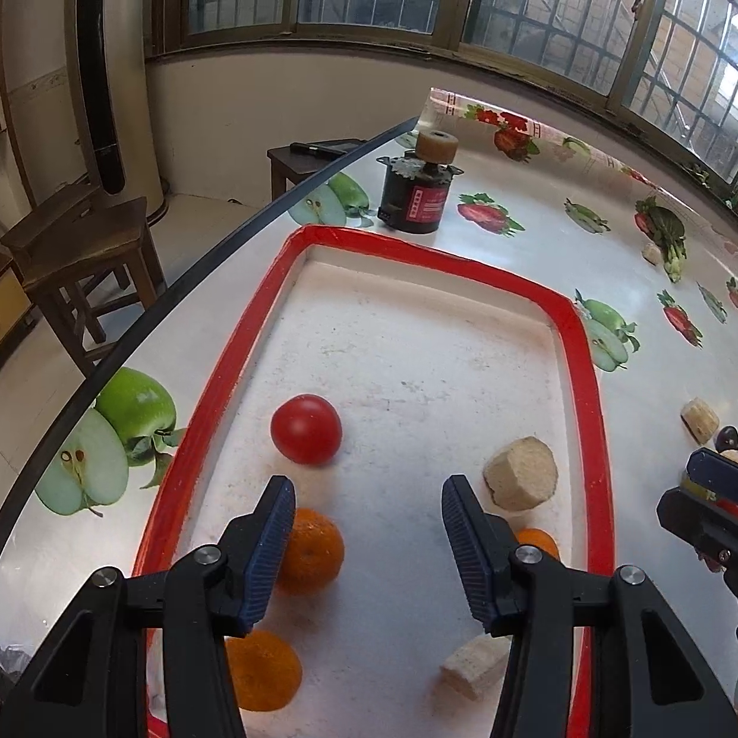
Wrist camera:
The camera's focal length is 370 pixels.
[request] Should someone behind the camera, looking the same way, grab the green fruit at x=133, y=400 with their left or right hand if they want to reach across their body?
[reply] Right.
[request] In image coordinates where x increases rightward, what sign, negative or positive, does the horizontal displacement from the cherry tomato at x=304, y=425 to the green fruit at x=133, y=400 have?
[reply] Negative.
